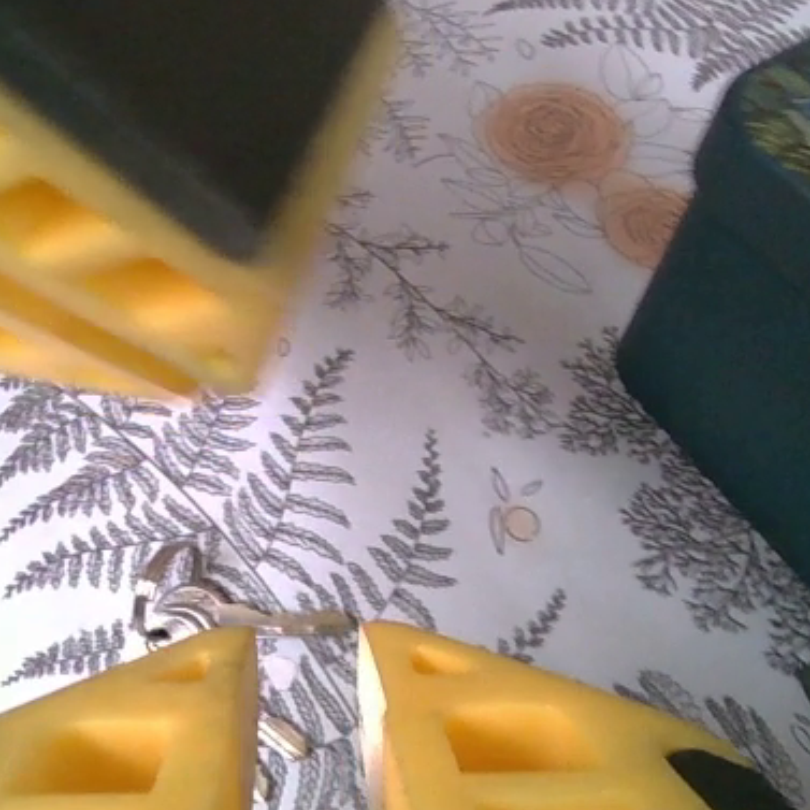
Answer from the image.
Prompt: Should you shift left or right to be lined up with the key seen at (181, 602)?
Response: left

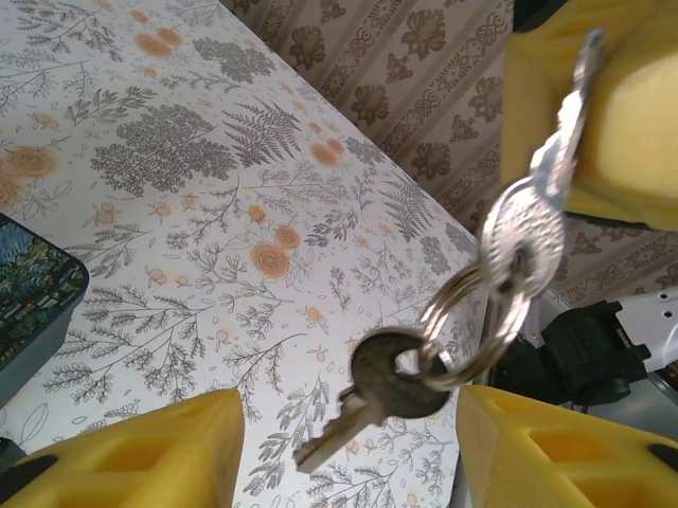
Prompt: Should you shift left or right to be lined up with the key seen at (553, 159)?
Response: right

